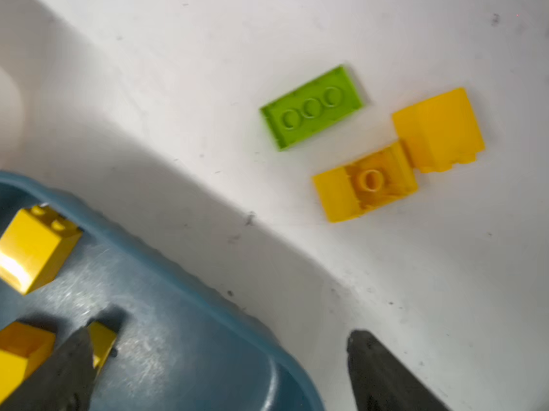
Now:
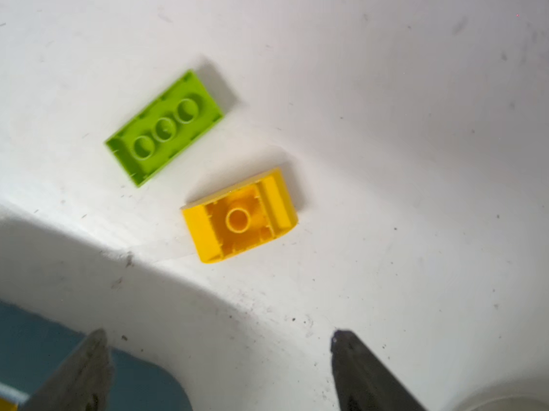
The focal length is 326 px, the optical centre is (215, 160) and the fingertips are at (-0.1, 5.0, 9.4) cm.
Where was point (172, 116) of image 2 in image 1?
[319, 99]
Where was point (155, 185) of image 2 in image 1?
[288, 155]
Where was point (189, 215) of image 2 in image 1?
[321, 179]
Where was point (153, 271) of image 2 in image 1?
[269, 233]
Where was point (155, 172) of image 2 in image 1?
[295, 143]
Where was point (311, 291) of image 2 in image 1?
[411, 278]
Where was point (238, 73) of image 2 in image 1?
[371, 80]
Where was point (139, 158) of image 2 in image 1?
[285, 127]
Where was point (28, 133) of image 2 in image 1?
[185, 92]
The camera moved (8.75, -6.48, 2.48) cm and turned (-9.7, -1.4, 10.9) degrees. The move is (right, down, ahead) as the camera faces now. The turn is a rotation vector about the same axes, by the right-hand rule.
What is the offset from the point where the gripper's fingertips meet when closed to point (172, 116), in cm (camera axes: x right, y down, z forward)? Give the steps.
Match in image 1: (319, 99)
Lens distortion: small
Corrected for the turn = (319, 99) rotated by (9.7, 1.4, -10.9) degrees = (314, 18)
Shift in x = 314 - 172 = 142 px
Pixels from centre = 314 - 215 = 99 px
Depth = (focal length * move right - pixels from centre * move ahead) / shift = (326 * 8.75 - 99 * 2.48) / 142 = (2852.5 - 245.52) / 142 = 2606.98 / 142 = 18.4 cm
Right of the camera ~ -2.4 cm
Down from the camera ~ -2.3 cm
From the fingertips = (right, down, depth) - fingertips = (-2.4, -2.3, 18.4) - (-0.1, 5.0, 9.4) = (-2.3, -7.3, 9.0) cm
Is that point where the fingertips would close? no
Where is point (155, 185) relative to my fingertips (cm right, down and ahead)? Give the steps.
Match in image 1: (288, 155)
Lens distortion: small
Corrected for the turn = (288, 155) rotated by (9.7, 1.4, -10.9) degrees = (290, 84)
Shift in x = 290 - 155 = 135 px
Pixels from centre = 290 - 215 = 75 px
Depth = (focal length * move right - pixels from centre * move ahead) / shift = (326 * 8.75 - 75 * 2.48) / 135 = (2852.5 - 186) / 135 = 2666.5 / 135 = 19.8 cm
Right of the camera = (x - centre x) * depth / focal length = (155 - 215) * 19.8 / 326 = -3.6 cm
Down from the camera = (y - centre y) * depth / focal length = (185 - 160) * 19.8 / 326 = 1.5 cm
From the fingertips = (right, down, depth) - fingertips = (-3.6, 1.5, 19.8) - (-0.1, 5.0, 9.4) = (-3.5, -3.5, 10.4) cm
Is that point where the fingertips would close? no
